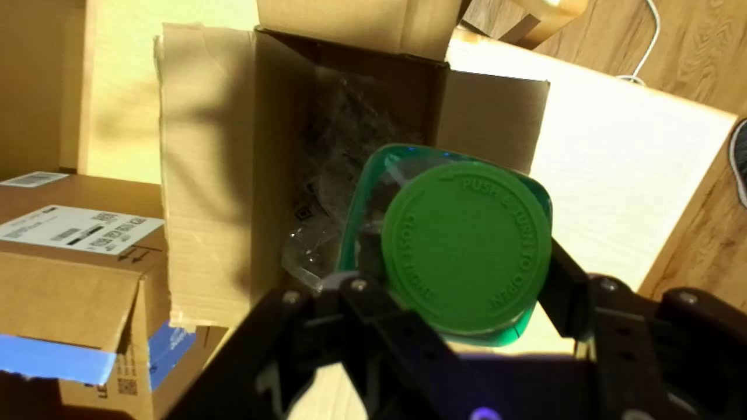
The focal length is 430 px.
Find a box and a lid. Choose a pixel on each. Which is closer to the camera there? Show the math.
Box: pixel (86, 330), depth ~ 38.5 cm
Lid: pixel (465, 231), depth ~ 14.5 cm
Compare the depths: 14.5 < 38.5
Closer to the camera: lid
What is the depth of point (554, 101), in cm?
58.3
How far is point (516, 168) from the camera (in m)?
0.360
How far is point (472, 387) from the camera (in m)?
0.076
